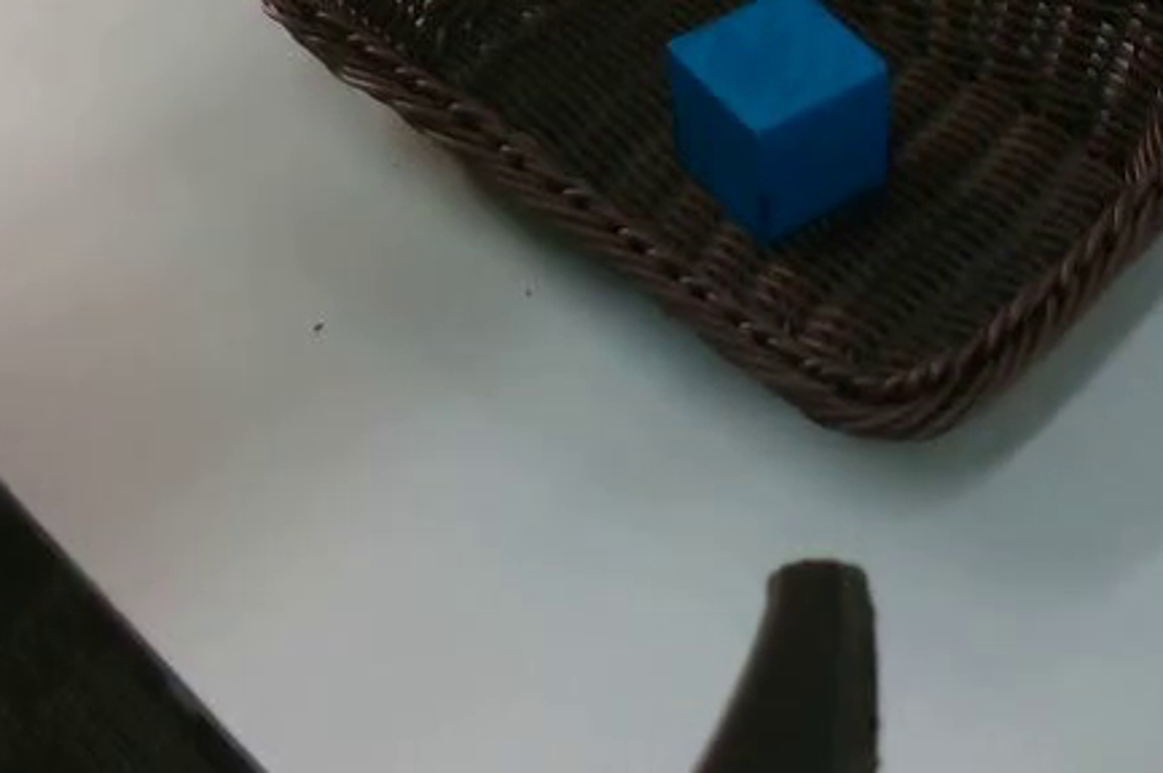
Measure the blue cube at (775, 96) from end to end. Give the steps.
Actual size ≈ 6.8 cm
Endpoints: (733, 12), (832, 209)
Size in pixels = sqrt((832 - 733)^2 + (209 - 12)^2) = 220 px
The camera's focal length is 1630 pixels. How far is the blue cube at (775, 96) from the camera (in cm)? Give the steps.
Distance from the camera = focal length * actual size / size in pixels = 1630 * 6.8 / 220 = 50.4 cm
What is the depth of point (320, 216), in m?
0.54
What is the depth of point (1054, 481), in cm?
45.8
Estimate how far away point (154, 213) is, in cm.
54.4
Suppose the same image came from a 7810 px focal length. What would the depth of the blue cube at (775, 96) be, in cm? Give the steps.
Distance from the camera = focal length * actual size / size in pixels = 7810 * 6.8 / 220 = 241.4 cm
